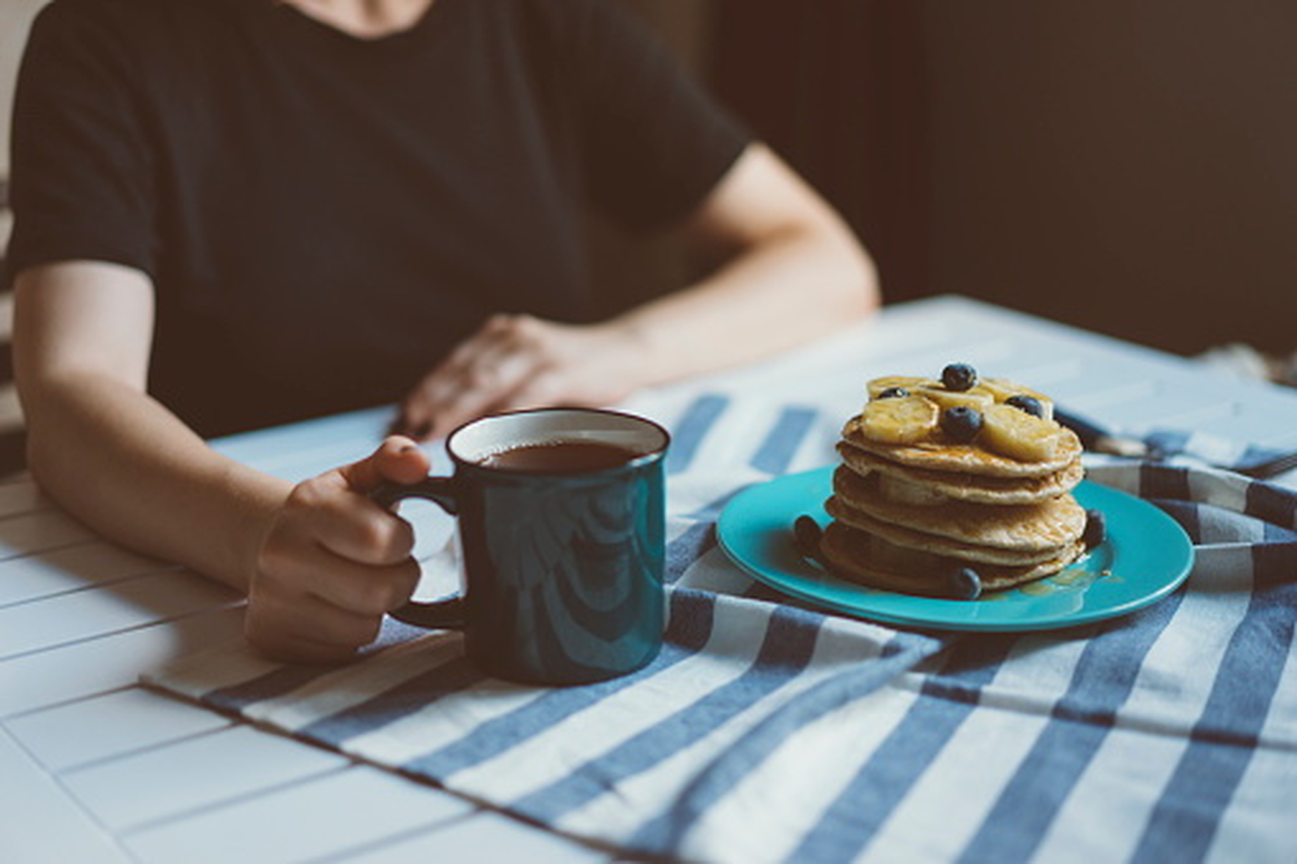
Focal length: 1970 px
Measured across, the pancake at (954, 488) comes to 11 cm.
The camera sees the plate at (1033, 605) at a depth of 80 cm.
The object referred to as the banana slice at (1017, 434) is roughly 3 cm long.
Measured along its longest side, the top pancake at (964, 454) is about 10 cm.
The length of the plate at (1033, 605) is about 20 cm.
